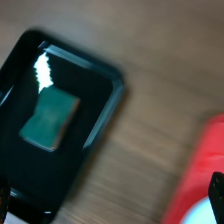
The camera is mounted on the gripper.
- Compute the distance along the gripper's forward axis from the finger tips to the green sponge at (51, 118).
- Approximately 0.213 metres.
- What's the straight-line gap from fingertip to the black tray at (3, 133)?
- Approximately 0.307 metres.
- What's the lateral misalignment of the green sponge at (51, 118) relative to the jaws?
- 0.091 metres left.
